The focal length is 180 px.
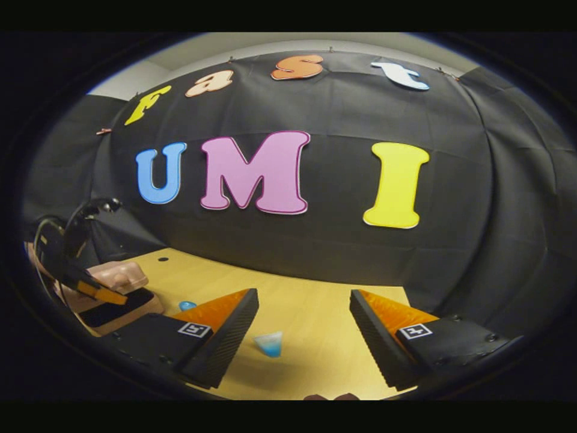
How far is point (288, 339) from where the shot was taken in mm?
316

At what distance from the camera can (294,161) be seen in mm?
487

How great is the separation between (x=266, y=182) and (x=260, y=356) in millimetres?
510

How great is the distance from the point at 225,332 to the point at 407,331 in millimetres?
95

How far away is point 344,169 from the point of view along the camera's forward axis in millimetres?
461

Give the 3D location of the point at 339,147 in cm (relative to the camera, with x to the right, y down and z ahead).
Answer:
(13.4, -21.5, 44.7)

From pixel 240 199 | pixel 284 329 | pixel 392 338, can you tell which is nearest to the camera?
pixel 392 338

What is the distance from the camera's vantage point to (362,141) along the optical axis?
1.392 feet

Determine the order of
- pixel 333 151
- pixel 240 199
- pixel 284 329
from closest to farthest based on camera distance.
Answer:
pixel 284 329 < pixel 333 151 < pixel 240 199

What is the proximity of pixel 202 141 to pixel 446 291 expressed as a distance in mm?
1165

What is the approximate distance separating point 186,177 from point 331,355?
0.767 metres

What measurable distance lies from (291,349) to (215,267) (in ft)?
1.700

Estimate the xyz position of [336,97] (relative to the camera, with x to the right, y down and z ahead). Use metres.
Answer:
(0.130, -0.409, 0.404)

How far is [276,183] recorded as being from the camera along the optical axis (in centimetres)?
51.8

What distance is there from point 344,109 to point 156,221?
92.5cm

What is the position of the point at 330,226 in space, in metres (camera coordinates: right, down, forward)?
(0.122, 0.032, 0.518)

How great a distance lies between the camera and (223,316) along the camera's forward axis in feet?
0.298

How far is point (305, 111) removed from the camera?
0.441m

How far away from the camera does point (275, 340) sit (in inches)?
9.62

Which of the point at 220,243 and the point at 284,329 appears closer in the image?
the point at 284,329

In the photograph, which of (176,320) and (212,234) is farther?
(212,234)

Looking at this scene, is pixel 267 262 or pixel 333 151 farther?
pixel 267 262

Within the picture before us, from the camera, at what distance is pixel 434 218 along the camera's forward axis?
0.416 m
